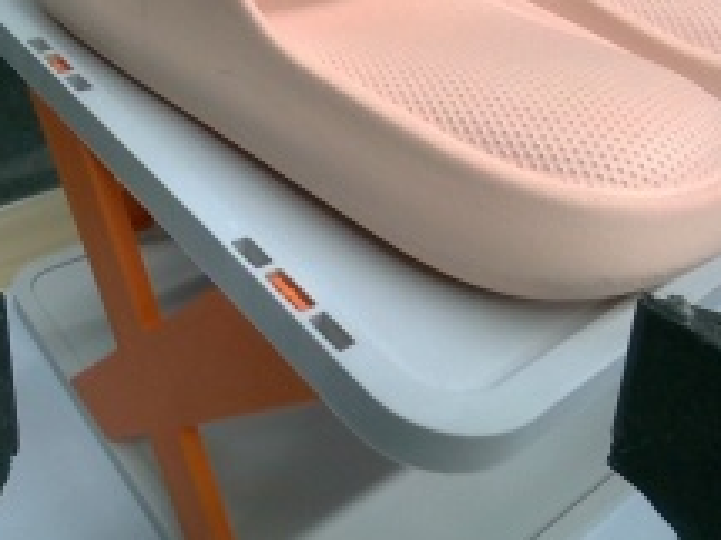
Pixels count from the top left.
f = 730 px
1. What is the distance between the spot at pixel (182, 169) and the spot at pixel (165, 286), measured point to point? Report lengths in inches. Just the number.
8
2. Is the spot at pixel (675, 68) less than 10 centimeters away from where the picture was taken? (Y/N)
N
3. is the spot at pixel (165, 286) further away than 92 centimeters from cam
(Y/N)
N
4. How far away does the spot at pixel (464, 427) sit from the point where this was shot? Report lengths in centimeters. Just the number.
13
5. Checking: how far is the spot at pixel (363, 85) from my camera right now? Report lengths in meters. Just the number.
0.16
